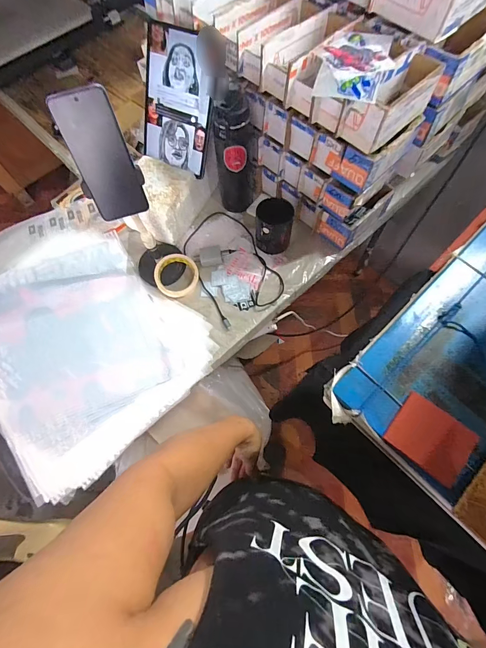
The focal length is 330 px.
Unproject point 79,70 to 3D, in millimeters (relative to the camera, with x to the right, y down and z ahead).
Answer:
(-575, -891, 1155)

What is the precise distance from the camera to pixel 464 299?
1.640ft

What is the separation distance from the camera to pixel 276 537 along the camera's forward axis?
0.294 metres

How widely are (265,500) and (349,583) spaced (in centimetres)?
15.4

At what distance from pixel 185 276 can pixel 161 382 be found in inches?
9.93

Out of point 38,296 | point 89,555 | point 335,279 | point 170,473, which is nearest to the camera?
point 89,555

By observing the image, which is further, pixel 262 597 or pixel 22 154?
pixel 22 154

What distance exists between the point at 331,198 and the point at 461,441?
0.487m

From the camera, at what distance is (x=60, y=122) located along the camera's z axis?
17.10 inches

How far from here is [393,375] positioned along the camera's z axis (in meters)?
0.457

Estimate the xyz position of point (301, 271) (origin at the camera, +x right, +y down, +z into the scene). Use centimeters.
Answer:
(13.3, -12.1, 75.3)

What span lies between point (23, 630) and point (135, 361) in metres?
0.524

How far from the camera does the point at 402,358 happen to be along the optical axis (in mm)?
467

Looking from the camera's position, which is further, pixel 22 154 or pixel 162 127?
pixel 22 154

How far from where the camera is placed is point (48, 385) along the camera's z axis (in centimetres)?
65.5

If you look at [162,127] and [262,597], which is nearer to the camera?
[262,597]

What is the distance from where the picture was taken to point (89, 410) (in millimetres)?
632

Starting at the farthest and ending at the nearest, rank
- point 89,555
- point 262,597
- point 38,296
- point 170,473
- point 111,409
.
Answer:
1. point 38,296
2. point 111,409
3. point 170,473
4. point 89,555
5. point 262,597

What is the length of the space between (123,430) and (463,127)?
104.7 centimetres

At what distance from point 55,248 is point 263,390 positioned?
3.014ft

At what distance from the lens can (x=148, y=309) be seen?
2.364ft

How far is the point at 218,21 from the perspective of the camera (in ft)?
2.001

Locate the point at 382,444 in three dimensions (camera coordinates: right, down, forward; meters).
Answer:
(0.182, 0.157, 0.430)
